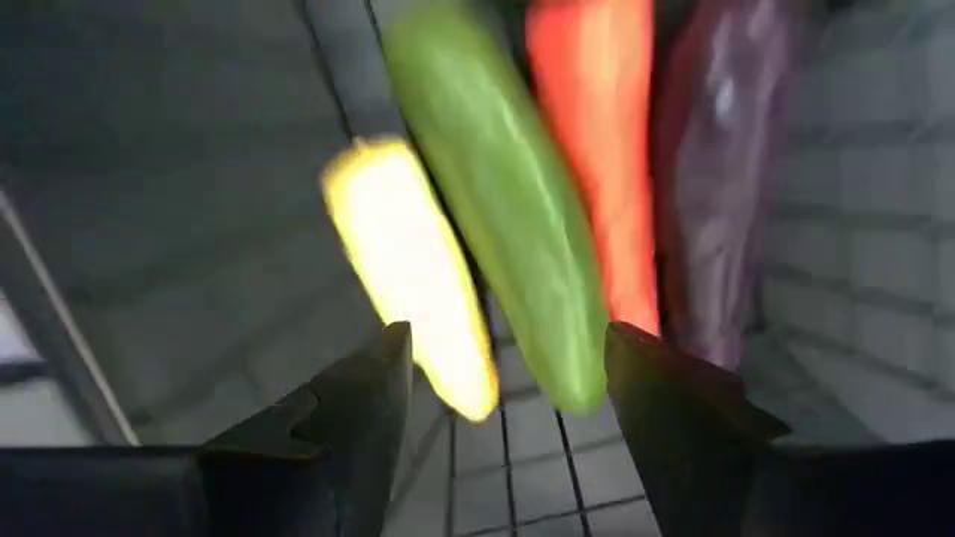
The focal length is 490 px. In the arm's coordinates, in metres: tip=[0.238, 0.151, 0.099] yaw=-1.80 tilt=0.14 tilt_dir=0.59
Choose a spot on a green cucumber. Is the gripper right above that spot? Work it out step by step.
Green cucumber: at (500, 237)
Going straight down, the gripper lands at: (524, 271)
Gap right in the picture ≈ -0.009 m
Gap up in the picture ≈ 0.011 m
Picture right, in the arm's axes = (cos(yaw), sin(yaw)) = (cos(-1.80), sin(-1.80)) = (-0.227, -0.974)
Picture up, in the arm's axes = (-sin(yaw), cos(yaw)) = (0.974, -0.227)
Move = gap right · picture right + gap up · picture up = -0.009 · (-0.227, -0.974) + 0.011 · (0.974, -0.227) = (0.013, 0.006) m
New position = tip + move = (0.238, 0.151) + (0.013, 0.006) = (0.251, 0.157) m
Length of the move = √(0.013² + 0.006²) = 0.014 m
Lined up (within 0.02 m)? 0.014 < 0.02, so yes
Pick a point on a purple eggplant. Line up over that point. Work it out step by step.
Purple eggplant: at (733, 164)
Going straight down, the gripper lands at: (524, 271)
Gap right in the picture ≈ 0.070 m
Gap up in the picture ≈ 0.036 m
Picture right, in the arm's axes = (cos(yaw), sin(yaw)) = (cos(-1.80), sin(-1.80)) = (-0.227, -0.974)
Picture up, in the arm's axes = (-sin(yaw), cos(yaw)) = (0.974, -0.227)
Move = gap right · picture right + gap up · picture up = 0.070 · (-0.227, -0.974) + 0.036 · (0.974, -0.227) = (0.019, -0.076) m
New position = tip + move = (0.238, 0.151) + (0.019, -0.076) = (0.257, 0.075) m
Length of the move = √(0.019² + (-0.076)²) = 0.078 m
Lined up already (within 0.02 m)? 0.078 ≥ 0.02, so no
